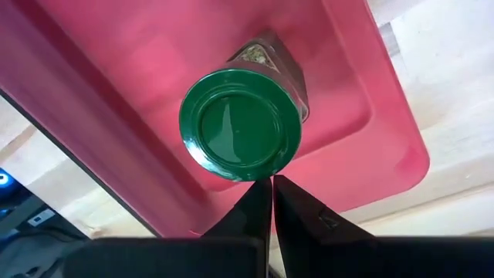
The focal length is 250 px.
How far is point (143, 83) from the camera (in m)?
0.200
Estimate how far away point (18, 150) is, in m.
0.257
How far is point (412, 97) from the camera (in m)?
0.183
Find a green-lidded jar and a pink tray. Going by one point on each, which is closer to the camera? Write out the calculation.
Green-lidded jar: pixel (244, 109), depth ≈ 8.7 cm
Pink tray: pixel (153, 43), depth ≈ 18.4 cm
Comparison: 8.7 < 18.4
Closer: green-lidded jar
